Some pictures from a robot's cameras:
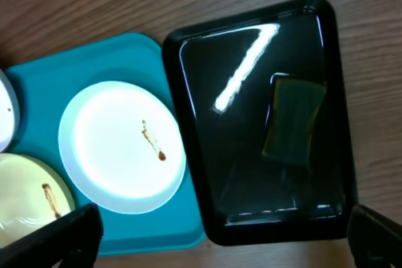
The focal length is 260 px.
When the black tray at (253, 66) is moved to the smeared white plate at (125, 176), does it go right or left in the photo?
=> left
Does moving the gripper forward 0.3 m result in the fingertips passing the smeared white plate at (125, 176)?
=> yes
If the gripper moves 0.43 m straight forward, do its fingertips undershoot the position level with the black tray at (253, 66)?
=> no
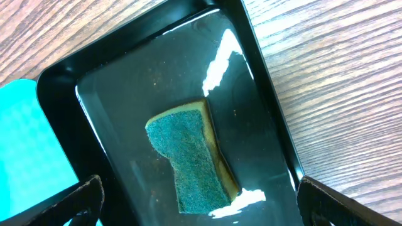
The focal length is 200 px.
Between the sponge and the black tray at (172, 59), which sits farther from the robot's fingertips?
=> the black tray
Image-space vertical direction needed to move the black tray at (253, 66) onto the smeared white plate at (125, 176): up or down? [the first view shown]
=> down
